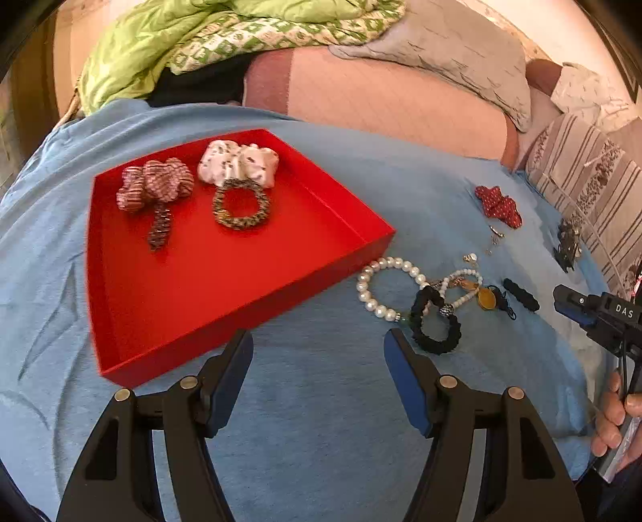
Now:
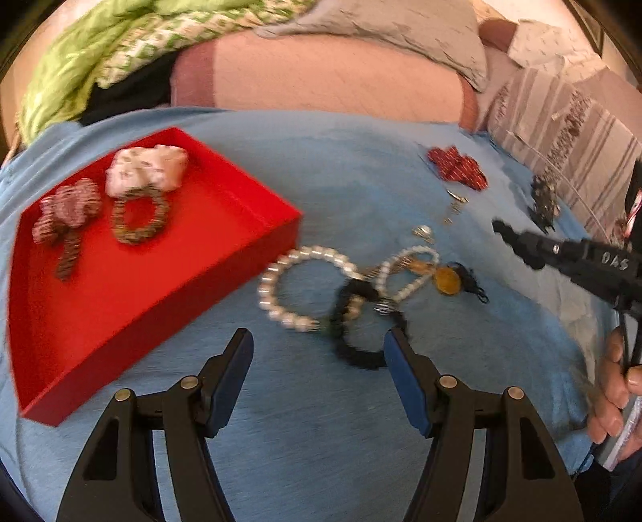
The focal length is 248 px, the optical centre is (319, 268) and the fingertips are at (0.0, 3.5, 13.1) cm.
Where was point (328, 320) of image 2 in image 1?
[408, 314]
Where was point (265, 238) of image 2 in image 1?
[366, 246]
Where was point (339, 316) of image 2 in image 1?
[419, 311]
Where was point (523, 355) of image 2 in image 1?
[537, 366]
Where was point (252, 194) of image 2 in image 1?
[349, 207]
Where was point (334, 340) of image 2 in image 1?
[412, 329]
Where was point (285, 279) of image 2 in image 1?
[375, 280]
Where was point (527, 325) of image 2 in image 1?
[542, 343]
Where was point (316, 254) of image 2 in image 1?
[397, 264]
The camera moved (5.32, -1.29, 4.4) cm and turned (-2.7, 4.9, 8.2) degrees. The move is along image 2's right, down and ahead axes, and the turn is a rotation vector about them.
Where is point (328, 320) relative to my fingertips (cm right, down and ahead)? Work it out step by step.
In image 1: (408, 314)
Lens distortion: too large to triangulate
Estimated depth ≈ 14.7 cm
Right of the camera = (x - centre x) * depth / focal length = (328 - 319) * 14.7 / 248 = 0.5 cm
Down from the camera = (y - centre y) * depth / focal length = (320 - 268) * 14.7 / 248 = 3.1 cm
Offset = (right, down, depth) - fingertips = (0.5, 3.1, 14.7) - (0.0, 3.5, 13.1) = (0.5, -0.4, 1.6) cm
If I closed now, would that point be between the fingertips? no
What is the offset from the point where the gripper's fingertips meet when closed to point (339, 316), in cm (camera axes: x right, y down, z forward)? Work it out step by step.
In image 1: (419, 311)
Lens distortion: too large to triangulate
Estimated depth ≈ 14.2 cm
Right of the camera = (x - centre x) * depth / focal length = (339 - 319) * 14.2 / 248 = 1.1 cm
Down from the camera = (y - centre y) * depth / focal length = (316 - 268) * 14.2 / 248 = 2.7 cm
Offset = (right, down, depth) - fingertips = (1.1, 2.7, 14.2) - (0.0, 3.5, 13.1) = (1.1, -0.8, 1.1) cm
If I closed now, would that point be between the fingertips? maybe
